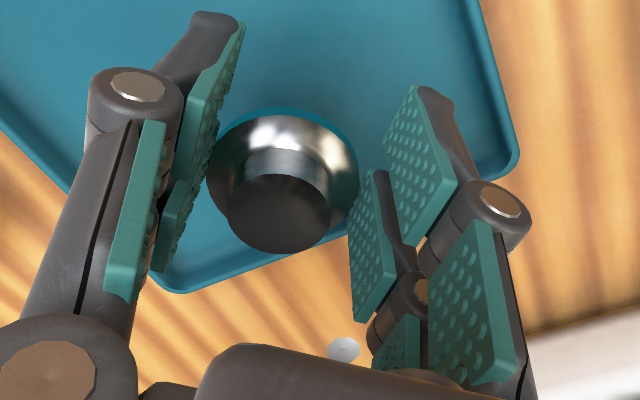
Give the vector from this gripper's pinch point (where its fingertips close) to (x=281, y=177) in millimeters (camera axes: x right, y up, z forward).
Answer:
(-5, -4, -1)

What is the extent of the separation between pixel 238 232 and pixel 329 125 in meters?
0.041

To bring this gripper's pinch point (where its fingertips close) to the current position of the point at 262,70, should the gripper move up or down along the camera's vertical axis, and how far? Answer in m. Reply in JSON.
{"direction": "up", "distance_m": 0.035}

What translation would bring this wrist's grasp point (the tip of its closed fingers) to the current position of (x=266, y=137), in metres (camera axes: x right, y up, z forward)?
(-0.010, 0.008, 0.009)

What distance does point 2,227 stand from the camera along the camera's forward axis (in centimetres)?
22.1

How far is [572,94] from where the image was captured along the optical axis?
188 millimetres

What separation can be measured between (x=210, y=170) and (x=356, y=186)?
45mm

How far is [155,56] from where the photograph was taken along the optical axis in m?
0.171

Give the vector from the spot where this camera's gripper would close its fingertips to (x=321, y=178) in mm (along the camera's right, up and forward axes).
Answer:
(6, -4, 8)

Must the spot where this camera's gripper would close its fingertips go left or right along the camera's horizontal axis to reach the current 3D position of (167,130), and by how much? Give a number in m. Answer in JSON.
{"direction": "left", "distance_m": 0.021}

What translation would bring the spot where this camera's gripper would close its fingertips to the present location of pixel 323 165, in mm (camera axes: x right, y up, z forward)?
(7, 0, 13)

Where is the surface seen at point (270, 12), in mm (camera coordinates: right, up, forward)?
(-16, 61, 163)

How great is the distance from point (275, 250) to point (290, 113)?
41mm

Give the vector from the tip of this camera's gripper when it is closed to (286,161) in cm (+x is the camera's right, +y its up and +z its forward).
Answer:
(-0.4, 0.0, 0.4)

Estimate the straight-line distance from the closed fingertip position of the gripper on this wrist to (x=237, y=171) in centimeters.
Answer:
2.2

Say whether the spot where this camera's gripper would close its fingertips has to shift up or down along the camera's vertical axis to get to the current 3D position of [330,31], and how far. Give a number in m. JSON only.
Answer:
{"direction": "up", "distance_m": 0.046}

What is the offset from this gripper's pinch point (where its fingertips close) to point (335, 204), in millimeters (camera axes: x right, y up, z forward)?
(11, -12, 24)

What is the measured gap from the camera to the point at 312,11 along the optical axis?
16.3cm

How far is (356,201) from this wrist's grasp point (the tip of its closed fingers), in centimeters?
3.0

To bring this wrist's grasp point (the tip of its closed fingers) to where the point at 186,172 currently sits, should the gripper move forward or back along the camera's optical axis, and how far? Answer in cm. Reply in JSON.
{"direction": "back", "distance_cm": 3.2}
